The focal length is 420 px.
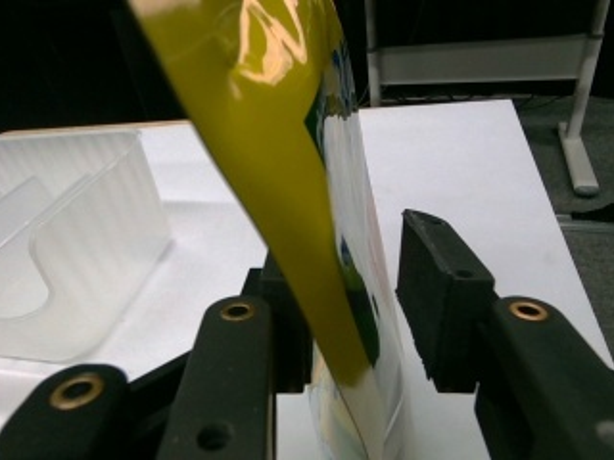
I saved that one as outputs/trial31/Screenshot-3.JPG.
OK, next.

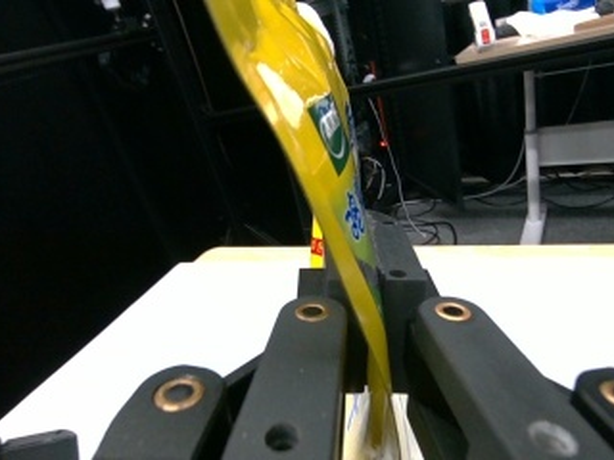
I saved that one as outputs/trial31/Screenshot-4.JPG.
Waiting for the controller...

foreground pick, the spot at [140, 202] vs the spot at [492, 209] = the spot at [140, 202]
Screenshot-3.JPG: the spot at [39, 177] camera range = 34 centimetres
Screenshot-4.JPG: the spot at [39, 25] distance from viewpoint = 108 centimetres
